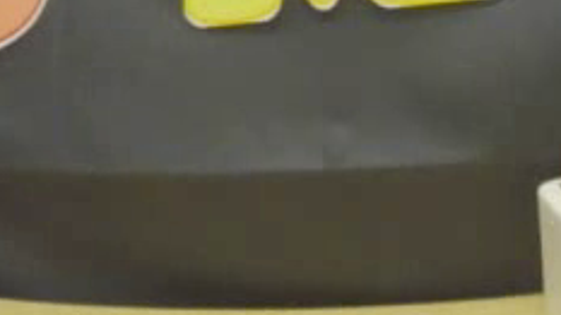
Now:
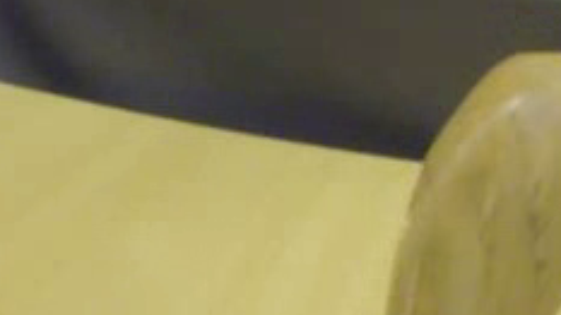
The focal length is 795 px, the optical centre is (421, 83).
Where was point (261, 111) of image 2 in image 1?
[117, 293]
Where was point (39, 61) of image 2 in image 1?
out of view
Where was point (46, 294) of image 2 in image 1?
out of view
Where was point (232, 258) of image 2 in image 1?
out of view
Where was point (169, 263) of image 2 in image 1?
out of view
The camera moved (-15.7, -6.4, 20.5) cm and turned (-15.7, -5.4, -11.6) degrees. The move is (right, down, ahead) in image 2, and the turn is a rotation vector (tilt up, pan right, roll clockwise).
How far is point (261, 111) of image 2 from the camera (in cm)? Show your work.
In image 1: (117, 293)
Lens distortion: too large to triangulate
Depth ≈ 75.4 cm
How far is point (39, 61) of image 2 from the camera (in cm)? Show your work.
In image 1: out of view, so can't triangulate
Depth ≈ 83.2 cm
